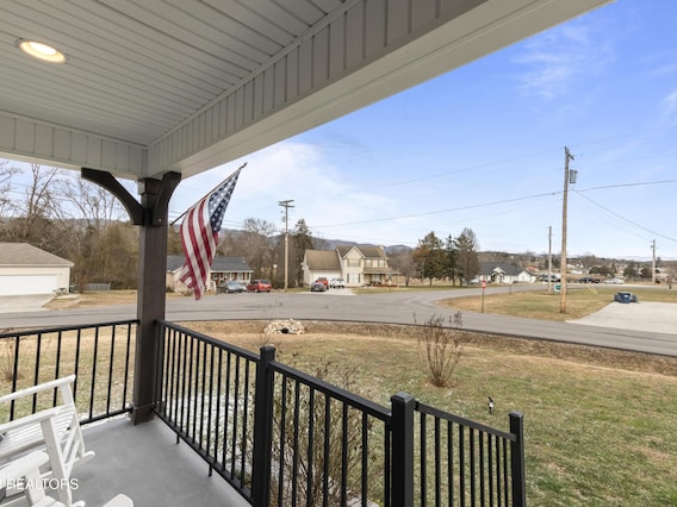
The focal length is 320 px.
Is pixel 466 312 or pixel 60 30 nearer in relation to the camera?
pixel 60 30

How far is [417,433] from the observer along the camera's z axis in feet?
11.8

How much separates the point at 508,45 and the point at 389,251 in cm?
3600

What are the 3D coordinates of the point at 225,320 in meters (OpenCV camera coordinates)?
(-3.69, 2.24, 10.85)

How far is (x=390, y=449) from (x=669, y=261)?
37984 millimetres

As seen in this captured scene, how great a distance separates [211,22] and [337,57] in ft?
1.94

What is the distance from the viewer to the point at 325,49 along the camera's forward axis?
1405 mm

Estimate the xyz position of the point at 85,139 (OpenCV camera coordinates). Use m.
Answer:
(-2.06, -0.93, 2.74)

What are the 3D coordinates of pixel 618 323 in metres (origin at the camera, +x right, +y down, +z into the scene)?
(10.39, 2.60, 11.46)

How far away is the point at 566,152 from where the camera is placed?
42.1ft

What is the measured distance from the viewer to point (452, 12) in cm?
97

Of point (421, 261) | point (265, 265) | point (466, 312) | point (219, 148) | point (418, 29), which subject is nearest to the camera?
point (418, 29)

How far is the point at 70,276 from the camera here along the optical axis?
1029 cm

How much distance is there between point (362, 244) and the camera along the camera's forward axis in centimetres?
3703

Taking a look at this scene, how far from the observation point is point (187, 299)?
1639 cm

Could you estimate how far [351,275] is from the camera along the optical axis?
110ft

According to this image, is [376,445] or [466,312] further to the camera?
[466,312]

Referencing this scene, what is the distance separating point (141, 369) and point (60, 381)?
3.13ft

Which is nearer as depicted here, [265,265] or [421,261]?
[265,265]

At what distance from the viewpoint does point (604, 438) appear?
3.69 meters

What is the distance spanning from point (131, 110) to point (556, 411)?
5944mm

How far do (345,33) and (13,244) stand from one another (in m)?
10.2

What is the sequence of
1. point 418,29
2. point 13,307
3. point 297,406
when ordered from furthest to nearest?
point 13,307 → point 297,406 → point 418,29
